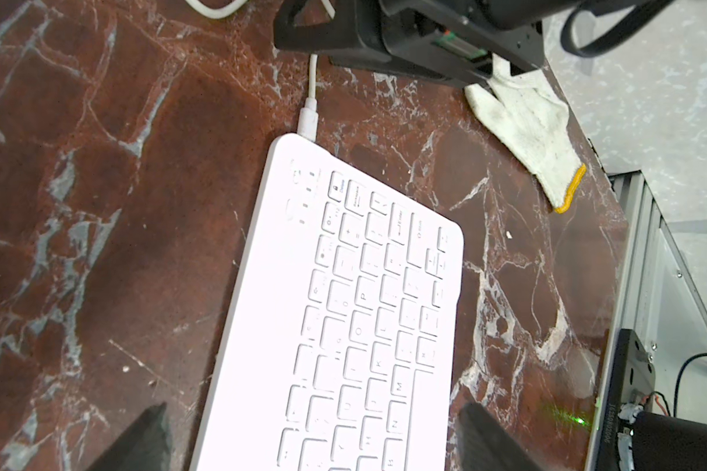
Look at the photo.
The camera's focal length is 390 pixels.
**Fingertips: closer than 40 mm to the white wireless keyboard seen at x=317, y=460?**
Nope.

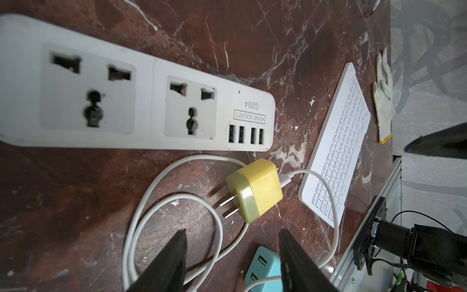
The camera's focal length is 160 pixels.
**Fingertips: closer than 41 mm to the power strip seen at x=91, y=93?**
Nope.

